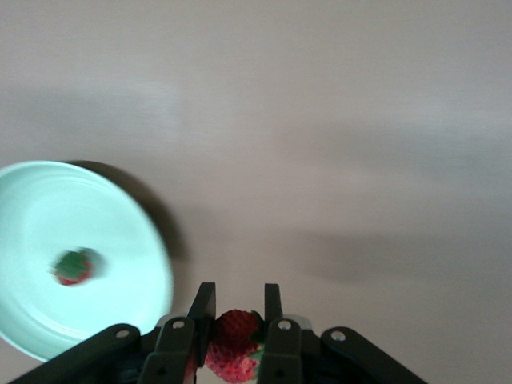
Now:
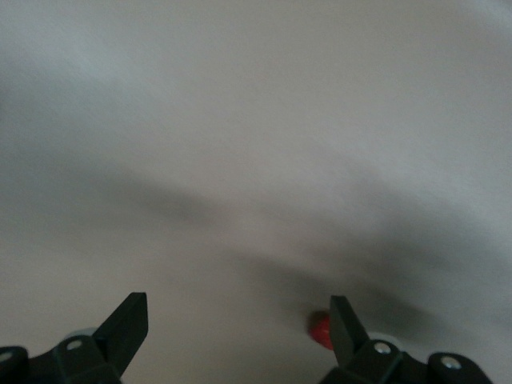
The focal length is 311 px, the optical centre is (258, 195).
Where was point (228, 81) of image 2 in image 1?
[447, 167]
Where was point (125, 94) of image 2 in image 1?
[340, 206]
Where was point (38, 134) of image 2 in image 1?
[264, 262]
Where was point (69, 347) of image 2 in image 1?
on the gripper
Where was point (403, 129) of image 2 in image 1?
out of view
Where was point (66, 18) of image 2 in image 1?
[273, 151]
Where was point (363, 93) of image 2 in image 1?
out of view
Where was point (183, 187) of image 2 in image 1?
[413, 281]
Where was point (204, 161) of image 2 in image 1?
[432, 252]
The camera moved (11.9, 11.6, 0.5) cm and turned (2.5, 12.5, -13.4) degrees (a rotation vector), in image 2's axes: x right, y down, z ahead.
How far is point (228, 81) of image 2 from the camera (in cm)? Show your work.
Match in image 1: (447, 167)
Lens distortion: small
Without the rotation = (447, 167) rotated by (-2.5, -12.5, 13.4) degrees = (364, 215)
Parallax in x = 364 - 228 = 136 px
Pixels from centre = 364 - 258 = 106 px
Depth = (focal length * move right - pixels from centre * move ahead) / parallax = (311 * 11.9 - 106 * 0.5) / 136 = (3700.9 - 53) / 136 = 3647.9 / 136 = 26.8 cm
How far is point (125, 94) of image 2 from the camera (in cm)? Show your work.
Match in image 1: (340, 206)
Lens distortion: small
Without the rotation = (340, 206) rotated by (-2.5, -12.5, 13.4) degrees = (265, 229)
Parallax in x = 265 - 125 = 140 px
Pixels from centre = 265 - 258 = 7 px
Depth = (focal length * move right - pixels from centre * move ahead) / parallax = (311 * 11.9 - 7 * 0.5) / 140 = (3700.9 - 3.5) / 140 = 3697.4 / 140 = 26.4 cm
